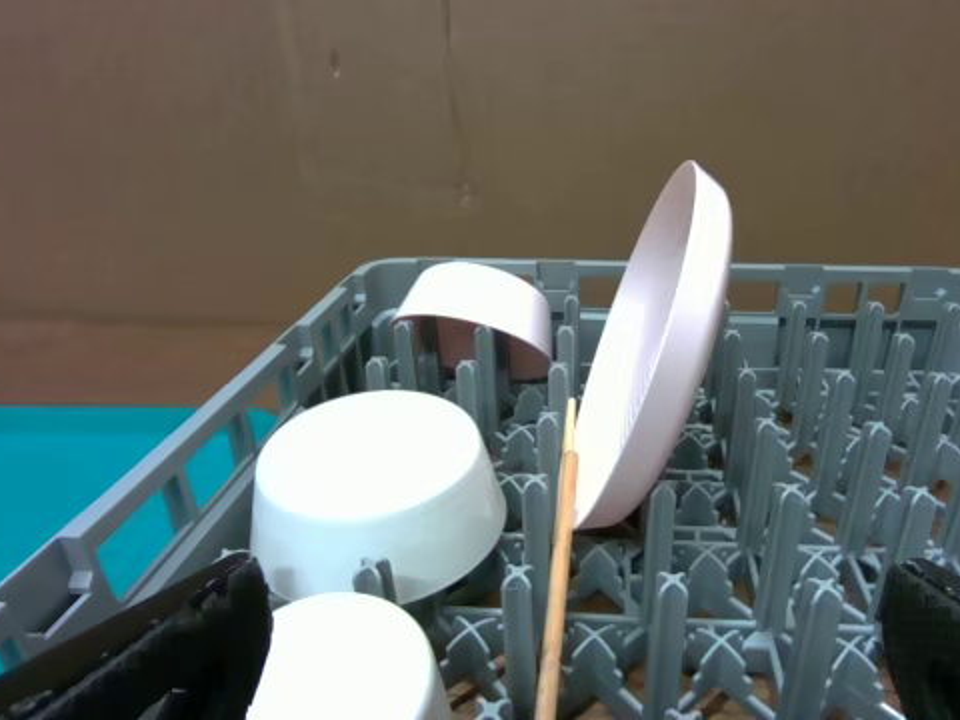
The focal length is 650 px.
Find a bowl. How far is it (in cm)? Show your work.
Pixel: (377, 489)
Endpoints: (254, 491), (502, 500)
Apparent span = √((502 − 254)² + (500 − 491)²) = 248 px
Real span ≈ 10.5 cm
Distance = focal length × real span / apparent span = 650 × 10.5 / 248 = 27.5 cm
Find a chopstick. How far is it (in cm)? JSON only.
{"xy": [565, 519], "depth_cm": 28.6}
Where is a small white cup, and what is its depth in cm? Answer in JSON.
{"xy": [351, 669], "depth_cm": 15.7}
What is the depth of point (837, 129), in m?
0.54
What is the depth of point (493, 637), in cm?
27.6
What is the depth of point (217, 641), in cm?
8.2
